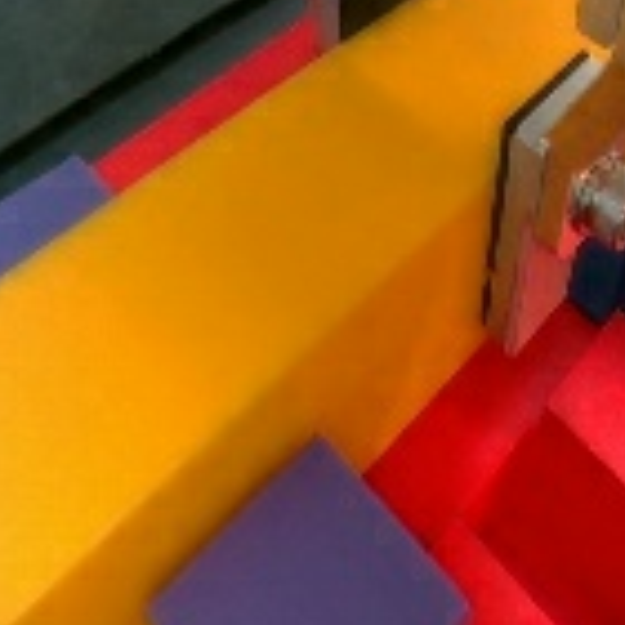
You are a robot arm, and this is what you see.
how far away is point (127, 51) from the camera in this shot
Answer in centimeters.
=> 32.1 cm
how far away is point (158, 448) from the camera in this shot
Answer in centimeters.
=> 8.8 cm
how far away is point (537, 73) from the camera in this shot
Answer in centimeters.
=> 12.4 cm
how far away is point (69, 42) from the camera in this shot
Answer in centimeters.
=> 31.0 cm
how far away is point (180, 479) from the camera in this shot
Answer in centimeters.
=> 8.7 cm
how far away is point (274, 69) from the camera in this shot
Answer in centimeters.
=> 24.0 cm
